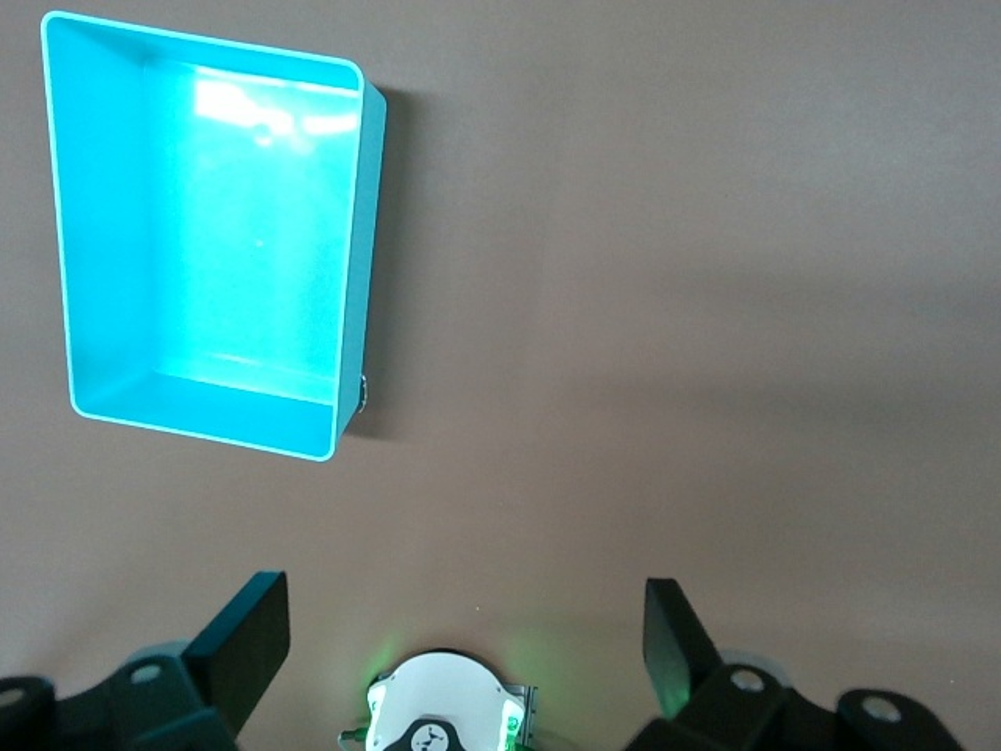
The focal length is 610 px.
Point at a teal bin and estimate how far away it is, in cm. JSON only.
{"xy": [352, 251], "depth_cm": 50.1}
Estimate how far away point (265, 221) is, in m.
0.571
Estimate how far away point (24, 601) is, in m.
0.733
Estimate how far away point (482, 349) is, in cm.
59.3
